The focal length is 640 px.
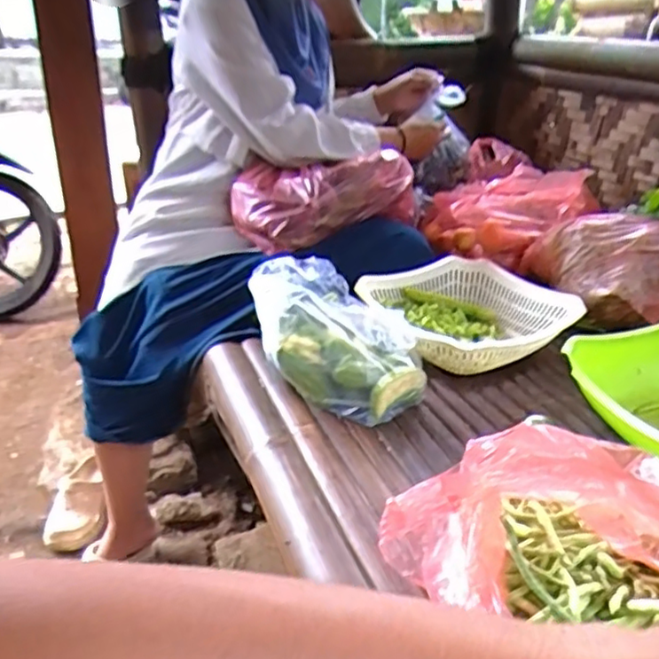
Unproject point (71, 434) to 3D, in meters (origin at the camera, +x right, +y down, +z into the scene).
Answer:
(-0.672, 0.273, 1.680)

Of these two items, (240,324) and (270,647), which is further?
(240,324)

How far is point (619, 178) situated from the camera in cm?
136.7

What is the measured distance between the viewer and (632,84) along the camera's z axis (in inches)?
51.80

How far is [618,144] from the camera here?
1362mm

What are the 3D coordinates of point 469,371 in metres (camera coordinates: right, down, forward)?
(0.199, 0.059, 0.909)

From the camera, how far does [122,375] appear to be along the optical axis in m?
1.09

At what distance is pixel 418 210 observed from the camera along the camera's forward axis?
1.28 m

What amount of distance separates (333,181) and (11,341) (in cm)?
147.0

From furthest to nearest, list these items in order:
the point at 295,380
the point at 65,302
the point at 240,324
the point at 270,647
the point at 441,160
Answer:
the point at 65,302 > the point at 441,160 > the point at 240,324 > the point at 295,380 > the point at 270,647

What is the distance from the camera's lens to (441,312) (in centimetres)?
102.5

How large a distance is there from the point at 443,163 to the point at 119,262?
2.315 feet

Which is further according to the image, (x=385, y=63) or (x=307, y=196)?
(x=385, y=63)

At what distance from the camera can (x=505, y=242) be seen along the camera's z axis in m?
1.15

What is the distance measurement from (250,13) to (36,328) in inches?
59.98

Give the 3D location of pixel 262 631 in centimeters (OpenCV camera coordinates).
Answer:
(-1.9, 8.5, 17.9)

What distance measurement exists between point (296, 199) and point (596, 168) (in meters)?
0.71

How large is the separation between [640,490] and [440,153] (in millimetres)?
934

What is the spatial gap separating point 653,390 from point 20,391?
171.4 cm

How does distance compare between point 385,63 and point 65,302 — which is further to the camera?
point 65,302

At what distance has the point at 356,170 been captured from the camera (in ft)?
3.71

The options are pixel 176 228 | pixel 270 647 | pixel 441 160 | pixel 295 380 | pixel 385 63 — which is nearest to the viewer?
pixel 270 647

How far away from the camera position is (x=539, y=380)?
93.9 cm
